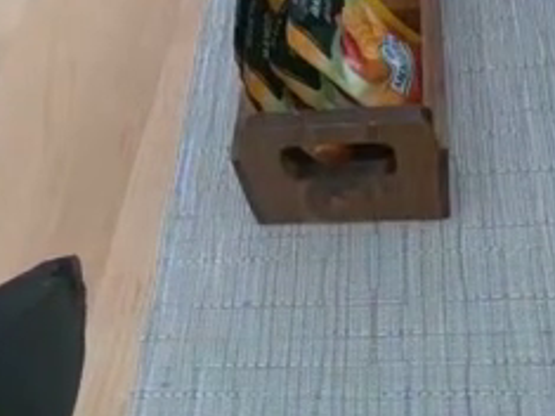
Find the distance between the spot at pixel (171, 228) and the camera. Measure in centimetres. approx. 32.8 centimetres
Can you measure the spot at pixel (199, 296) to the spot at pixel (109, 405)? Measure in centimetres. approx. 5.2 centimetres
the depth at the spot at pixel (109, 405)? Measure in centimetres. approx. 29.2 centimetres
